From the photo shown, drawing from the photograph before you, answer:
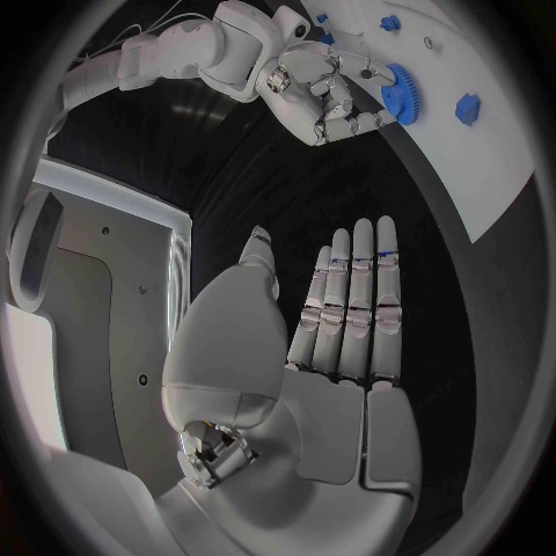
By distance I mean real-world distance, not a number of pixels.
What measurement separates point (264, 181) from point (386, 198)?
2.096ft

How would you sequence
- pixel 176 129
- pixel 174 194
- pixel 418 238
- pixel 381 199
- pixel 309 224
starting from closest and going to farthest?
pixel 418 238
pixel 381 199
pixel 309 224
pixel 176 129
pixel 174 194

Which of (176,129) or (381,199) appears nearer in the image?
(381,199)

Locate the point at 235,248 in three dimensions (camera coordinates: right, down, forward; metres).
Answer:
(-0.276, -0.147, 0.937)

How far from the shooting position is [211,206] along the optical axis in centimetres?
123.9

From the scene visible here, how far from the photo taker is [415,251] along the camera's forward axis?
1.239 ft

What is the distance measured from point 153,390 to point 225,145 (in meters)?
1.707

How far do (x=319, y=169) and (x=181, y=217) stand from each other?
4.862 ft

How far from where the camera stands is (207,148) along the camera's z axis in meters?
1.044

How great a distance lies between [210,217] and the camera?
1.222 m

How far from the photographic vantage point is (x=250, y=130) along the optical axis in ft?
3.278

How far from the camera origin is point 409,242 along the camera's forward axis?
1.281 feet

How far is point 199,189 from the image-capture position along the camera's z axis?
134.1 centimetres

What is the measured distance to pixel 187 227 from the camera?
1.462m

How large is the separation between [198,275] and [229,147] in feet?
2.968

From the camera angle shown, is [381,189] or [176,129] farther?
[176,129]

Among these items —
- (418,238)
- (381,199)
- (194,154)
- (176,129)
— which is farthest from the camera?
(194,154)

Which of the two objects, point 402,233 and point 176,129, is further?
point 176,129

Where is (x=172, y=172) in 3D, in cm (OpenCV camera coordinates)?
(-98.8, -77.2, 110.6)

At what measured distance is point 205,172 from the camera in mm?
1208

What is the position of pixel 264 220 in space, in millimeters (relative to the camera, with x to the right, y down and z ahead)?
(-84, -240, 797)

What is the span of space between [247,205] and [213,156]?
2.064 ft

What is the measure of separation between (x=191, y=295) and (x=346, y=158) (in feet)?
4.781
